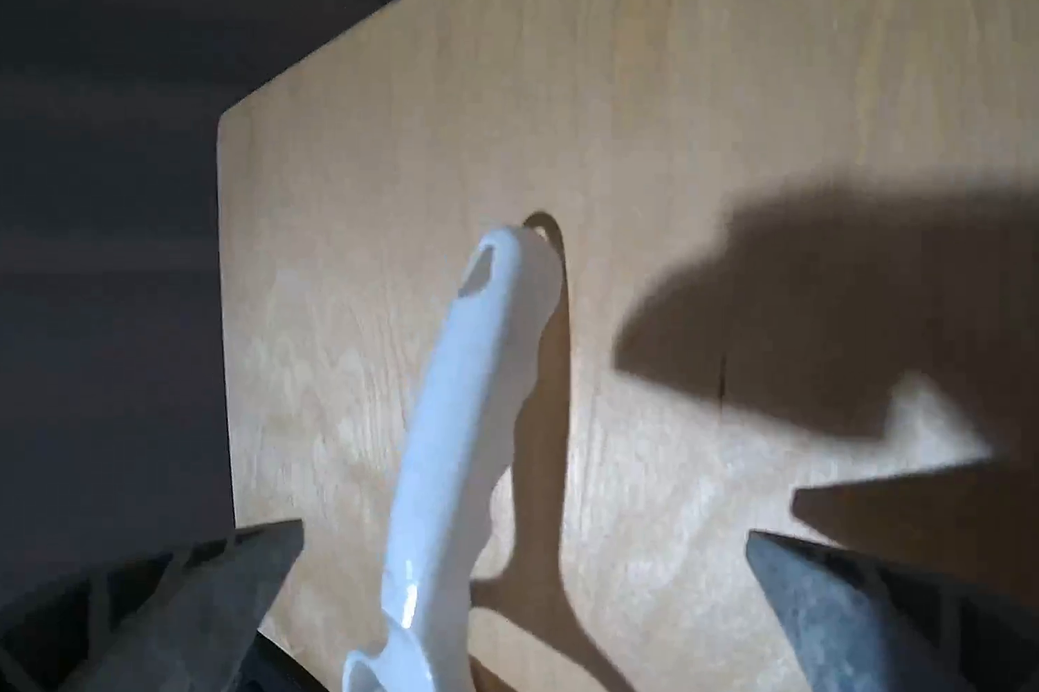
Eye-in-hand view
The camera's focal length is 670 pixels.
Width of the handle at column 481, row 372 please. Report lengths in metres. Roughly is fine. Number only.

0.03

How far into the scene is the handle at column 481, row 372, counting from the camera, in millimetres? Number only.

164

